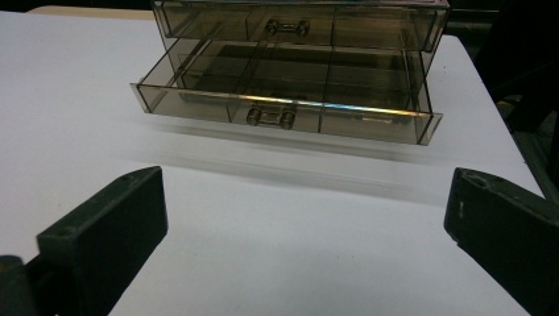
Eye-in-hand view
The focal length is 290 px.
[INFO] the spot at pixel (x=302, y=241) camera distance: 19.5 cm.
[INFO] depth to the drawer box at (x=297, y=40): 23.4 cm.
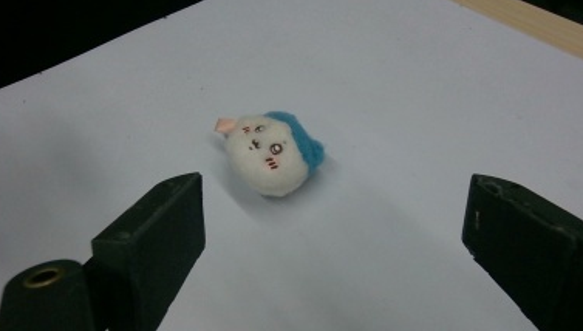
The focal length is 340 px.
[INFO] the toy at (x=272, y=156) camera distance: 20.7 cm.
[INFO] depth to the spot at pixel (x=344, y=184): 23.2 cm.
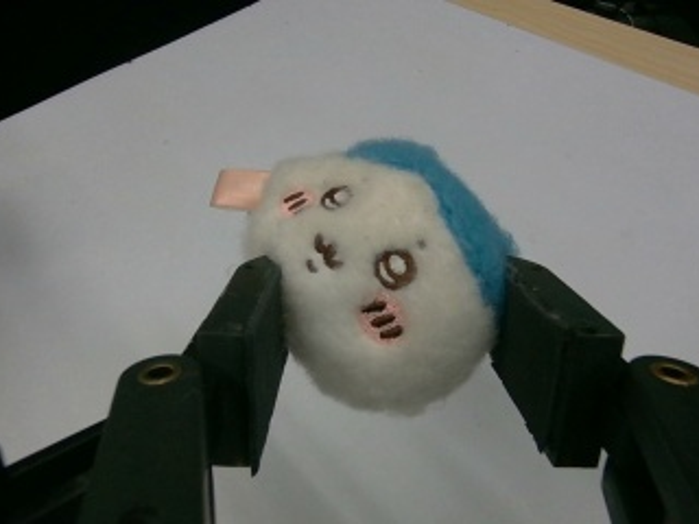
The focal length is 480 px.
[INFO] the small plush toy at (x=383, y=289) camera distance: 7.2 cm.
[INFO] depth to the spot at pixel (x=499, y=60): 35.5 cm.
